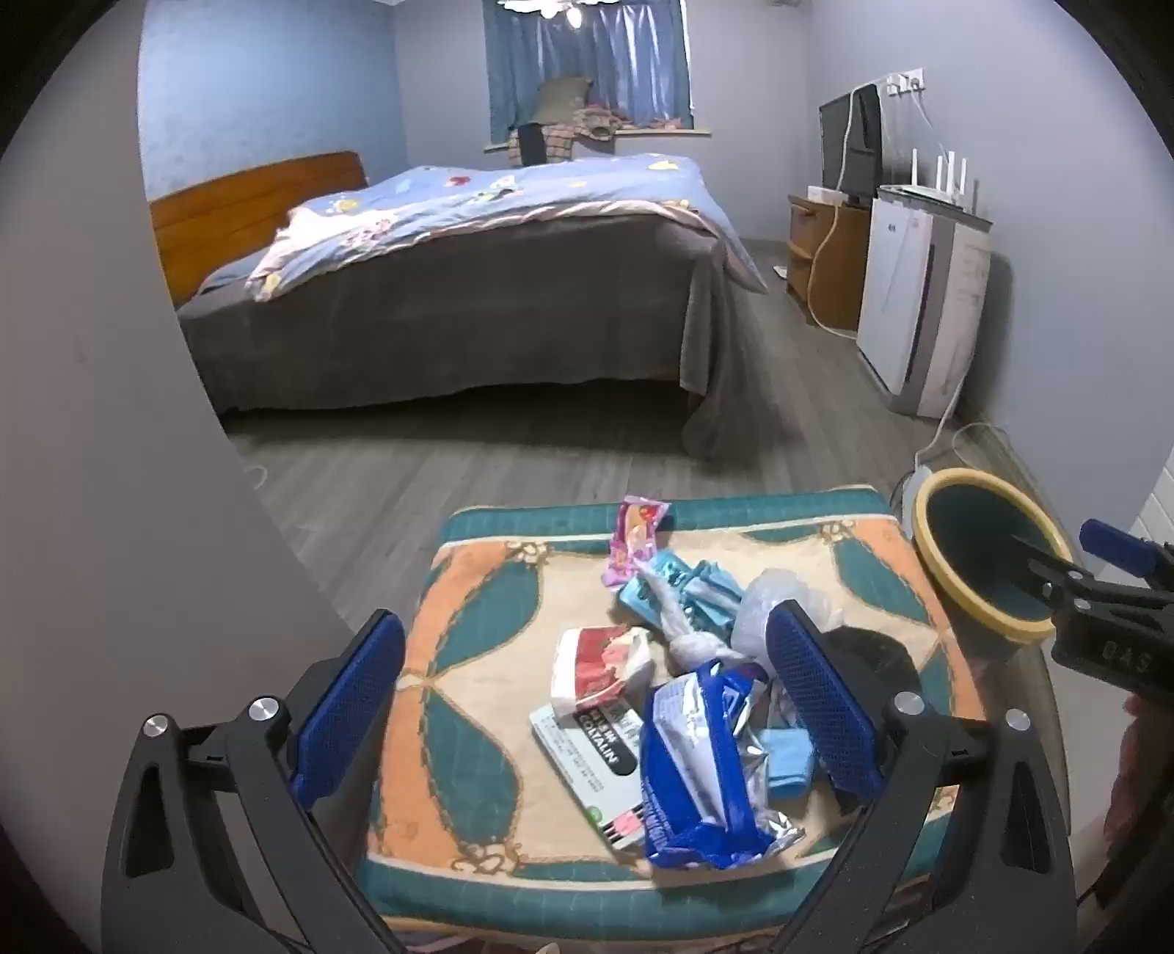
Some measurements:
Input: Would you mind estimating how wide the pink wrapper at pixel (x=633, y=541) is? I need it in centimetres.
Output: Approx. 4.3 cm
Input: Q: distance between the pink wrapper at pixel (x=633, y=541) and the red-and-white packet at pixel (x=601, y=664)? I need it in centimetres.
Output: Approx. 13.9 cm
